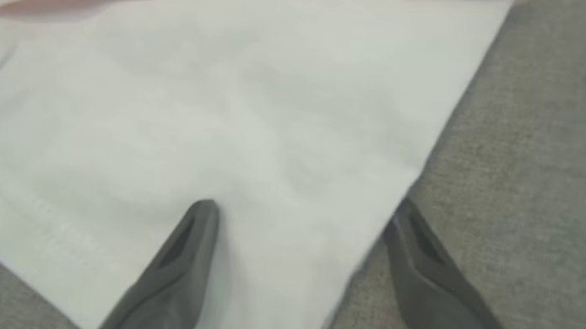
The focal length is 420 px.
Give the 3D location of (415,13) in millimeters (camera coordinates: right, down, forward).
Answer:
(28, -35, 97)

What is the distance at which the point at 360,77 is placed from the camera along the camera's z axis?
9.6 centimetres

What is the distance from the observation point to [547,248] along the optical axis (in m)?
0.08

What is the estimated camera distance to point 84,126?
111 mm

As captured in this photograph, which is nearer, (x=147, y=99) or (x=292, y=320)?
(x=292, y=320)

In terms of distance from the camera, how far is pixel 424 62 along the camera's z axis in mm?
94

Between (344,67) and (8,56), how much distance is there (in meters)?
0.10

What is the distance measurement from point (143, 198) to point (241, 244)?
0.03m

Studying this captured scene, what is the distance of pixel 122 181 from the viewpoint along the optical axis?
10.6 centimetres

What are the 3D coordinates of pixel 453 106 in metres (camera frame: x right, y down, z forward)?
(0.035, -0.013, 0.091)

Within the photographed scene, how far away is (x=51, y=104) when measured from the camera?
0.375 feet

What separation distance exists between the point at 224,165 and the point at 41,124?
0.179 ft

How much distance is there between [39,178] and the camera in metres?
0.11

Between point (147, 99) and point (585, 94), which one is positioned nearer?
point (585, 94)

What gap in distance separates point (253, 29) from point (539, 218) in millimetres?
77

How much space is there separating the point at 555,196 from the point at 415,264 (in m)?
0.03

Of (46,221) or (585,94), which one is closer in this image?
(585,94)

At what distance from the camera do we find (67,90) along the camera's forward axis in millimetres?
115

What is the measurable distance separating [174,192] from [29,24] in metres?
0.07

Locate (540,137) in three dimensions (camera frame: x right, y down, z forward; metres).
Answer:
(0.052, -0.006, 0.087)

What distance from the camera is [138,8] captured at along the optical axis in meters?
0.11
